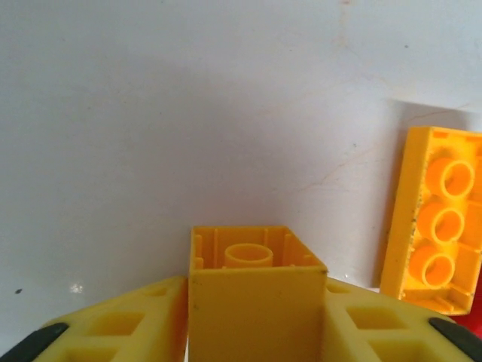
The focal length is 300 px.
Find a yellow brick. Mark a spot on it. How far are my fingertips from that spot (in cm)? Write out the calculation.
Where the fingertips would meet: at (246, 290), depth: about 9.4 cm
Yellow brick: at (256, 301), depth: about 6.7 cm
Forward = object depth - fingertip depth = 6.7 - 9.4 = -2.7 cm
Right of the fingertips: about 0.2 cm
Down from the fingertips: about -0.7 cm
Straight-line distance = sqrt(forward^2 + right^2 + down^2) = sqrt((-2.7)^2 + 0.2^2 + (-0.7)^2) = 2.8 cm
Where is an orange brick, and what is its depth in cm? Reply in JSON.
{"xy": [437, 219], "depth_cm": 9.7}
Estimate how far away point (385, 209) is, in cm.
10.7
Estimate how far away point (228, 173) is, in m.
0.093
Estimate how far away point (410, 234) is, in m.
0.095
